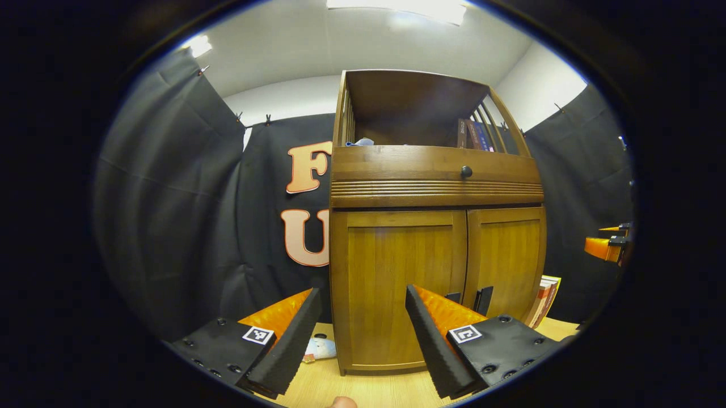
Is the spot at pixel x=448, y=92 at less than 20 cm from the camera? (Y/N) N
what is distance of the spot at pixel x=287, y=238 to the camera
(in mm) approx. 825 mm
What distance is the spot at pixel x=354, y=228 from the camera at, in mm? approx. 340 mm
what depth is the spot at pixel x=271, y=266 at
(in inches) approx. 32.9 in
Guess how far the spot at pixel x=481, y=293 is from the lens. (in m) approx. 0.270 m
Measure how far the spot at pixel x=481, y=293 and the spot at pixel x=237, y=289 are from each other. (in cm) approx. 98.2 cm
